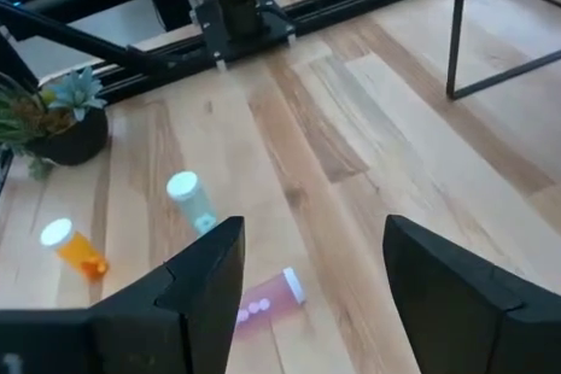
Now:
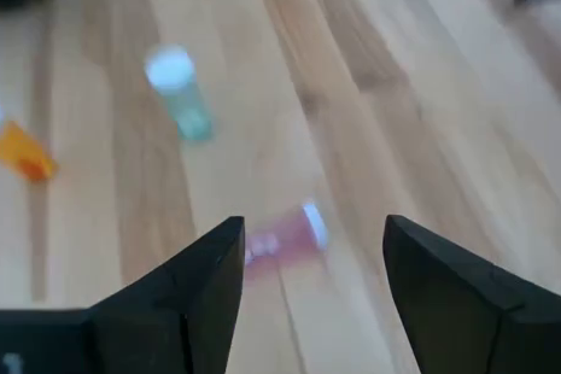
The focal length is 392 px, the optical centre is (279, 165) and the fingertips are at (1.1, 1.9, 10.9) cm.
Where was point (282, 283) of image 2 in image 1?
[273, 335]
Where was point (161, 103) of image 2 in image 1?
[183, 212]
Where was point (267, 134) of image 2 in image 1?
[260, 224]
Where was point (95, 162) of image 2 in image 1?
[136, 259]
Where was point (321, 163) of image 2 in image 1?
[302, 239]
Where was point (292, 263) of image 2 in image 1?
[280, 319]
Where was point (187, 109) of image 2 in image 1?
[197, 212]
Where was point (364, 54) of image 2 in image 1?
[335, 155]
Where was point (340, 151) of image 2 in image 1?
[317, 229]
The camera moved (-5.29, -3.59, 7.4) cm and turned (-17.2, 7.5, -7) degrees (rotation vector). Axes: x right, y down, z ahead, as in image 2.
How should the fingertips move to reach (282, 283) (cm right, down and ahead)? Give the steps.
In image 1: (273, 335)
Lens distortion: small
Without the rotation = (273, 335) rotated by (17.2, -7.5, 7) degrees = (211, 204)
Shift in y = 204 - 283 = -79 px
Pixels from centre = 204 - 165 = 39 px
Depth = (focal length * move down - pixels from centre * move ahead) / shift = (392 * (-3.59) - 39 * 7.4) / (-79) = (-1407.28 - 288.6) / (-79) = -1695.88 / (-79) = 21.5 cm
Right of the camera = (x - centre x) * depth / focal length = (282 - 279) * 21.5 / 392 = 0.2 cm
Down from the camera = (y - centre y) * depth / focal length = (283 - 165) * 21.5 / 392 = 6.5 cm
Offset = (right, down, depth) - fingertips = (0.2, 6.5, 21.5) - (1.1, 1.9, 10.9) = (-0.9, 4.6, 10.6) cm
Between the fingers? no
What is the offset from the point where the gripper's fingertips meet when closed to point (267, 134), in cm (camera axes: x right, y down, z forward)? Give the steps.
In image 1: (260, 224)
Lens distortion: small
Without the rotation = (260, 224) rotated by (17.2, -7.5, 7) degrees = (208, 100)
Shift in x = 208 - 267 = -59 px
Pixels from centre = 208 - 279 = -71 px
Depth = (focal length * move right - pixels from centre * move ahead) / shift = (392 * (-5.29) - (-71) * 7.4) / (-59) = (-2073.68 - (-525.4)) / (-59) = -1548.28 / (-59) = 26.2 cm
Right of the camera = (x - centre x) * depth / focal length = (267 - 279) * 26.2 / 392 = -0.8 cm
Down from the camera = (y - centre y) * depth / focal length = (134 - 165) * 26.2 / 392 = -2.1 cm
Offset = (right, down, depth) - fingertips = (-0.8, -2.1, 26.2) - (1.1, 1.9, 10.9) = (-1.9, -4.0, 15.3) cm
Between the fingers? no
